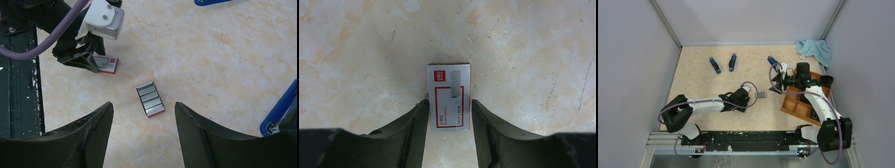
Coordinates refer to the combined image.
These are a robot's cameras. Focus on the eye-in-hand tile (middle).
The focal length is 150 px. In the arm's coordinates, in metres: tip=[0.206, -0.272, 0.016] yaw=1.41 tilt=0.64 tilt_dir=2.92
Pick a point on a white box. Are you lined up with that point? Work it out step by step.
White box: pixel (449, 80)
Going straight down, the gripper lands at: (449, 103)
Gap right in the picture ≈ -0.002 m
Gap up in the picture ≈ 0.025 m
Picture right, in the arm's axes = (cos(yaw), sin(yaw)) = (cos(1.41), sin(1.41)) = (0.160, 0.987)
Picture up, in the arm's axes = (-sin(yaw), cos(yaw)) = (-0.987, 0.160)
Move = gap right * picture right + gap up * picture up = -0.002 * (0.160, 0.987) + 0.025 * (-0.987, 0.160) = (-0.025, 0.002) m
New position = tip + move = (0.206, -0.272) + (-0.025, 0.002) = (0.181, -0.270) m
Length of the move = sqrt((-0.025)^2 + 0.002^2) = 0.025 m
Lined up (within 0.02 m)? 0.025 >= 0.02, so no
